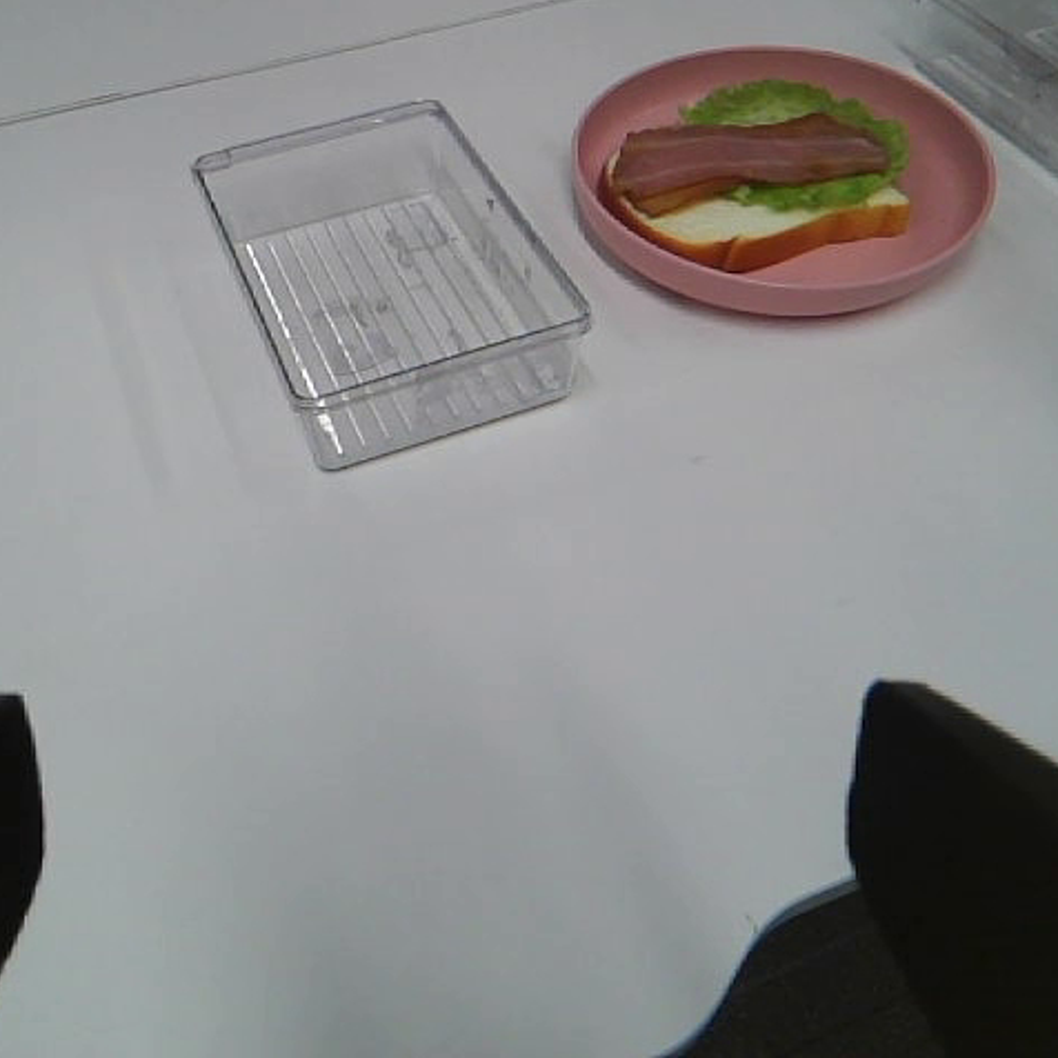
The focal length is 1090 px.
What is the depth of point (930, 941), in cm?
10.5
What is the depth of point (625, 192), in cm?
55.8
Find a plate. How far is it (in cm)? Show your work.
Pixel: (947, 178)
Edges: (574, 181), (994, 181)
Size in the image = 994 - 574 = 420 px
Actual size ≈ 20.6 cm
Distance from the camera = focal length × actual size / size in the image = 1090 × 20.6 / 420 = 53.5 cm
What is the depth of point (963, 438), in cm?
47.6
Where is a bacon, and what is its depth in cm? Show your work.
Pixel: (810, 147)
Edges: (615, 177), (866, 131)
Size in the image = √((866 - 615)² + (177 - 131)²) = 255 px
Actual size ≈ 13.3 cm
Distance from the camera = focal length × actual size / size in the image = 1090 × 13.3 / 255 = 56.9 cm
